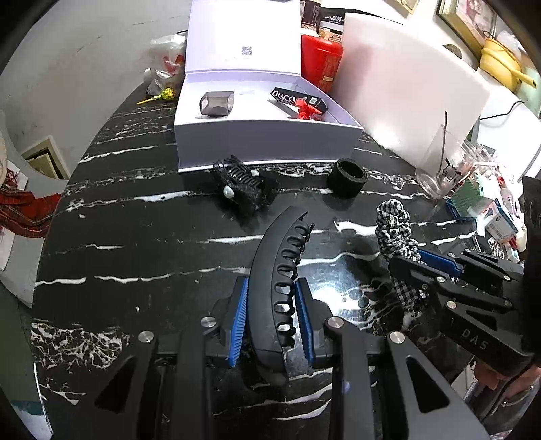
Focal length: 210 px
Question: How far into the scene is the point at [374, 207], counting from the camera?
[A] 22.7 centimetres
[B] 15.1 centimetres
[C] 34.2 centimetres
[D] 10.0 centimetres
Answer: [A] 22.7 centimetres

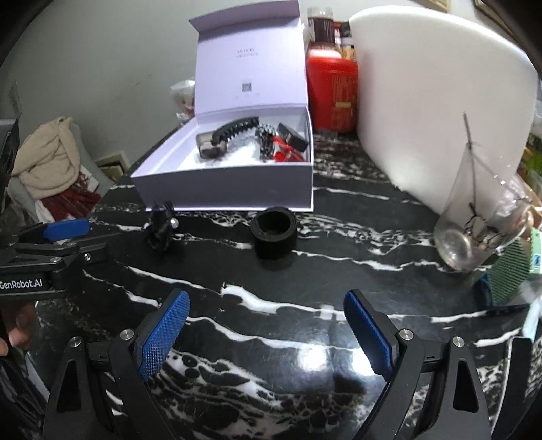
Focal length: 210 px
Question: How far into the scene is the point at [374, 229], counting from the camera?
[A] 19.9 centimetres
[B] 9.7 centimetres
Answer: [A] 19.9 centimetres

